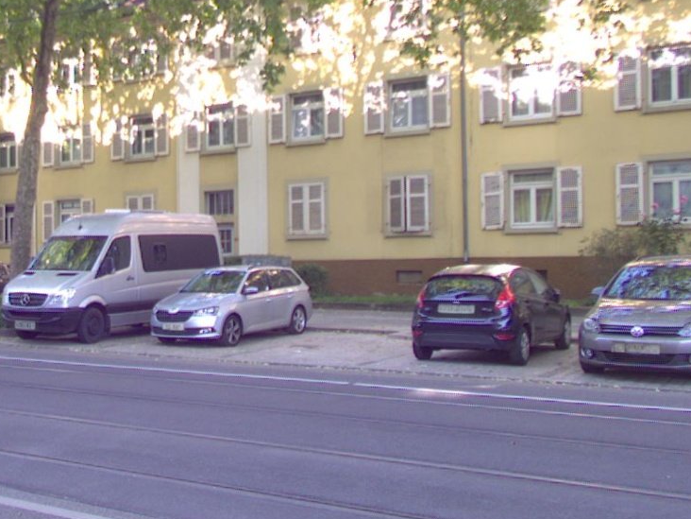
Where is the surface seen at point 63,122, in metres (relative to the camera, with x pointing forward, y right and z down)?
(35.16, -10.78, -5.20)

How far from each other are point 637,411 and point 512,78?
64.7 ft

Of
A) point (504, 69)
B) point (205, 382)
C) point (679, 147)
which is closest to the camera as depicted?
point (205, 382)

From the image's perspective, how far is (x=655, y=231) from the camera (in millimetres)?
26068

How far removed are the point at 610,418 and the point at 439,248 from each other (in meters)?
19.7

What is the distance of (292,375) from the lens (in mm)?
12845

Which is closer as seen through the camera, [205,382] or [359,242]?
[205,382]

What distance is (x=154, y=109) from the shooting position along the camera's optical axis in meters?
33.3

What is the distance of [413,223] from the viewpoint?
29.1 m

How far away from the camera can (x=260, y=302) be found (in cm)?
1838

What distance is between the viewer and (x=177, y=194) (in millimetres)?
32802

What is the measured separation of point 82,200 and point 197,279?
17.4 metres

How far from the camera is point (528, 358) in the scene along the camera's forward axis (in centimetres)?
1505

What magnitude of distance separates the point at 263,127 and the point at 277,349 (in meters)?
14.8

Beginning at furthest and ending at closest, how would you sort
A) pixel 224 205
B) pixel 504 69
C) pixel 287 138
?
1. pixel 224 205
2. pixel 287 138
3. pixel 504 69

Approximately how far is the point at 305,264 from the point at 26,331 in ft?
46.1

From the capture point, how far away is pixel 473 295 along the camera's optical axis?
14.9 metres

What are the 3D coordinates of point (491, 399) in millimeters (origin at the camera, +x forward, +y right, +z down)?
(10563, 1452, 1415)

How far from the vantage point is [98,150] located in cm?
3439

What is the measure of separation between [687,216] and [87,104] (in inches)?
801

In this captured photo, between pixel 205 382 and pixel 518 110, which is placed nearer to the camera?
pixel 205 382

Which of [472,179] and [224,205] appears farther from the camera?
[224,205]

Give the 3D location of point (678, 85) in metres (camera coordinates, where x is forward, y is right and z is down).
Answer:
(26.69, 8.17, -4.32)
